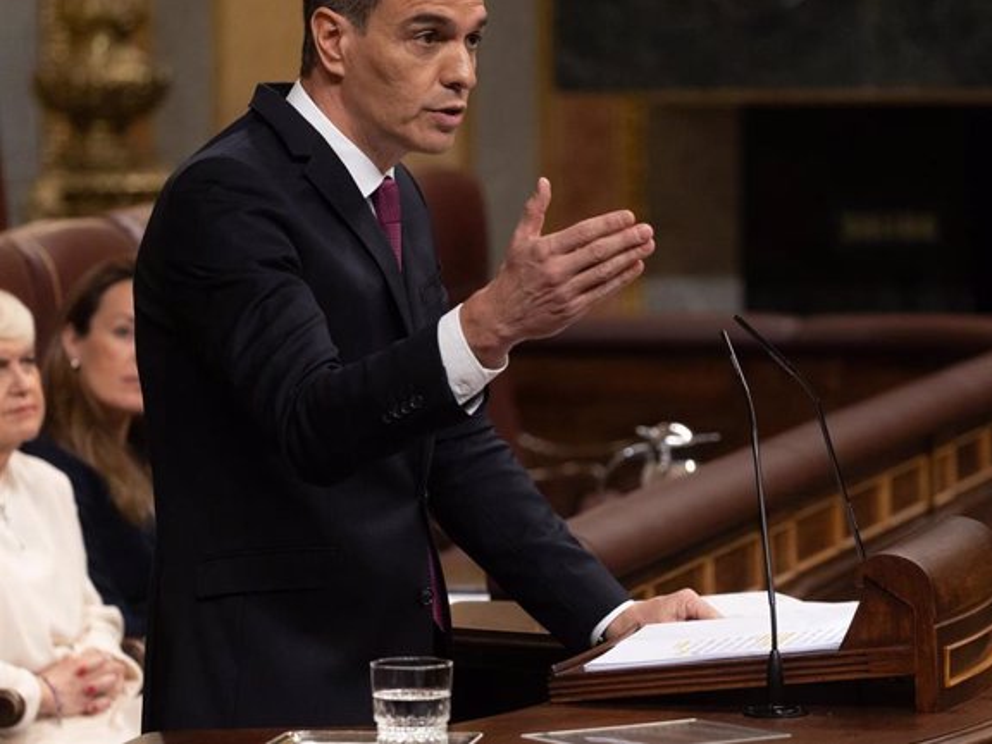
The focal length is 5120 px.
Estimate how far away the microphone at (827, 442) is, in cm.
502.3
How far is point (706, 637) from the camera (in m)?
5.004
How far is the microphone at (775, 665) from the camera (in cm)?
473.8
